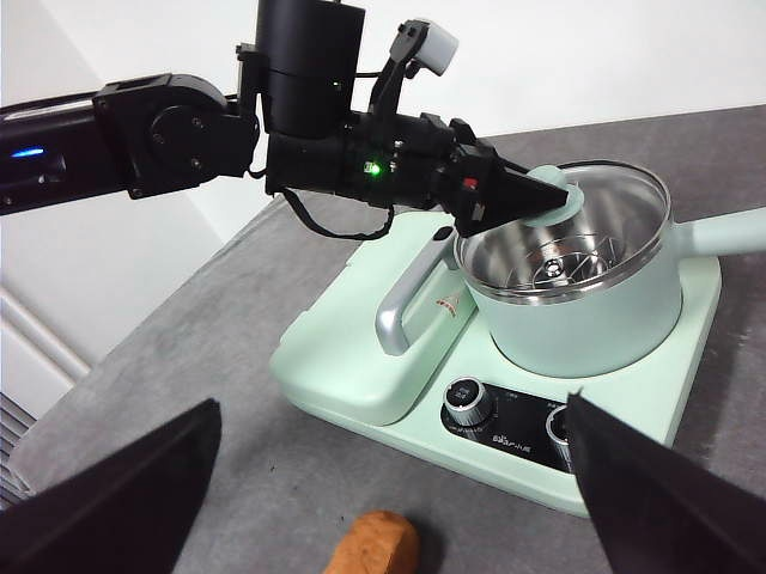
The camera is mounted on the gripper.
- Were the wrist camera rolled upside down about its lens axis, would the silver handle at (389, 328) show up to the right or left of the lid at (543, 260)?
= right
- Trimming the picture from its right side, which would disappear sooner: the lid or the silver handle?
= the lid
